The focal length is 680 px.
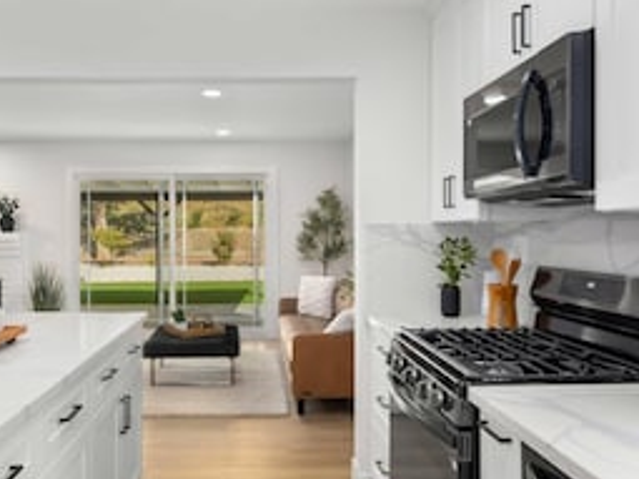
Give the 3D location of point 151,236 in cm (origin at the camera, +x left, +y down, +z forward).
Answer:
(201, -1, 796)

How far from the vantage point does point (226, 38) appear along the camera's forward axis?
3.35 metres

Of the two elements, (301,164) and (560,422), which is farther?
(301,164)

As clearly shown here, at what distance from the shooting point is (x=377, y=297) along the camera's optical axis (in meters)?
3.34

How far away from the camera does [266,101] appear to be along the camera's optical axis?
559 centimetres

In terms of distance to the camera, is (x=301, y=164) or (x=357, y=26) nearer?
(x=357, y=26)

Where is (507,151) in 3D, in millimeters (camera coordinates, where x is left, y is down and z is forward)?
(-578, -268, 2183)

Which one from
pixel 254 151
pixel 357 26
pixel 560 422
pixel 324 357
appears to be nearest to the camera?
pixel 560 422

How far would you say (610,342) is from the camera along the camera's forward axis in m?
2.17

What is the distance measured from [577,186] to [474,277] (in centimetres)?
163

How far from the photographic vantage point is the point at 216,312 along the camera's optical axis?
8039 mm

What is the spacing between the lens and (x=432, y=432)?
6.31 ft

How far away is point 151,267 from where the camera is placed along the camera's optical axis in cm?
798

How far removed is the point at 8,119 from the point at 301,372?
153 inches

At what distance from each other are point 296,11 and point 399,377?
1942 millimetres

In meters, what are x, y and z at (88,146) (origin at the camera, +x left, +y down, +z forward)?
(2.69, -1.06, 7.79)

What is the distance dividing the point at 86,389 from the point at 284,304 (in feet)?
17.3

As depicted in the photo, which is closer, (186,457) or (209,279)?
(186,457)

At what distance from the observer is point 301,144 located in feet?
26.1

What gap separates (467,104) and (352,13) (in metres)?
1.08

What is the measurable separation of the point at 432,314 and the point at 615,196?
5.65 feet

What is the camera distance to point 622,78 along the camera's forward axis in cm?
168

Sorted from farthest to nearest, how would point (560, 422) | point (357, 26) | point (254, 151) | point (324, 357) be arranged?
point (254, 151) > point (324, 357) > point (357, 26) > point (560, 422)
